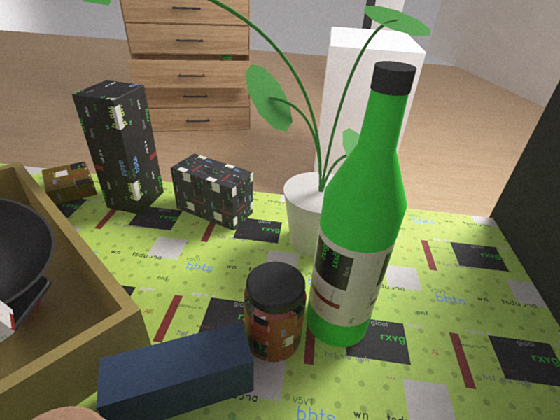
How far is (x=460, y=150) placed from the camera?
7.633 ft

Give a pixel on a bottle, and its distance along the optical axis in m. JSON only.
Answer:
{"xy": [361, 216], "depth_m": 0.288}

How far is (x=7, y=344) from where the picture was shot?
379mm

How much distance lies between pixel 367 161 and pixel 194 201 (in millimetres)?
355

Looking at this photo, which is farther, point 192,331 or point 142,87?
point 142,87

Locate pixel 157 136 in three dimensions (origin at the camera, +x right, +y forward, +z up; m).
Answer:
(-0.821, 2.291, 0.494)

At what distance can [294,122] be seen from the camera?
8.486 ft

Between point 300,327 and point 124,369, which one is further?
point 300,327

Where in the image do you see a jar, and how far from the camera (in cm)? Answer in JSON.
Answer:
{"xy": [274, 311], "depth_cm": 32.5}

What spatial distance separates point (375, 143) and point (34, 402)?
36.3 cm

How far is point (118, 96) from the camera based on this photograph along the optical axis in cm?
47.6

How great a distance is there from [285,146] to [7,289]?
6.472ft

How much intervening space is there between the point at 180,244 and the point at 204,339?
217mm

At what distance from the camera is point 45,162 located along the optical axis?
1.952 metres

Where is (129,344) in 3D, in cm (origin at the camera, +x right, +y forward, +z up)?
(-15.4, 34.9, -13.7)

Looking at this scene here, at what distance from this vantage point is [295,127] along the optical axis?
98.94 inches

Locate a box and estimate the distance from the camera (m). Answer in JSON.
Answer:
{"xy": [68, 183], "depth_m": 0.594}

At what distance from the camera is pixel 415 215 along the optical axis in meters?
0.614

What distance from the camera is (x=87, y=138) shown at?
51.3cm

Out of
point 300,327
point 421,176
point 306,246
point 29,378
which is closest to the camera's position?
point 29,378
